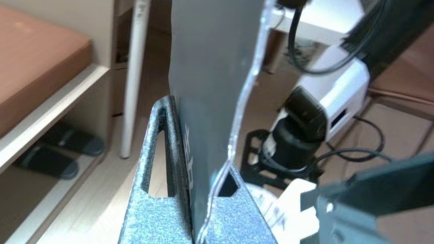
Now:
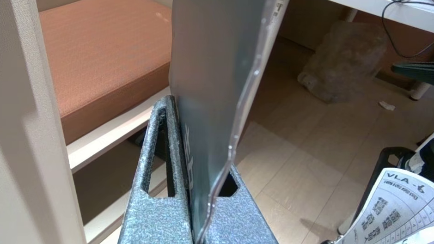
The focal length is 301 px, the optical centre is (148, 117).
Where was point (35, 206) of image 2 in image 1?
out of view
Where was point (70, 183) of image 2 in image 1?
out of view
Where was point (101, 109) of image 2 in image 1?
out of view
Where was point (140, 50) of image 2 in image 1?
[1, 69]
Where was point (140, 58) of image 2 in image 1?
[1, 79]
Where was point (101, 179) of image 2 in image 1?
out of view
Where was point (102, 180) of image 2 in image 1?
out of view
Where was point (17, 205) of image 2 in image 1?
out of view
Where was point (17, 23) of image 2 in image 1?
out of view
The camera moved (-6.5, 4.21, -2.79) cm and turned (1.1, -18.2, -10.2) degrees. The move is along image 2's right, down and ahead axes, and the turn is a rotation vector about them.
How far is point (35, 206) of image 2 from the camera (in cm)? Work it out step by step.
Match in image 1: out of view, so can't triangulate
Depth by eye ~ 44.0 cm
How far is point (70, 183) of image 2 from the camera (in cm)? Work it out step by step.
Match in image 1: out of view, so can't triangulate
Depth by eye ~ 48.6 cm
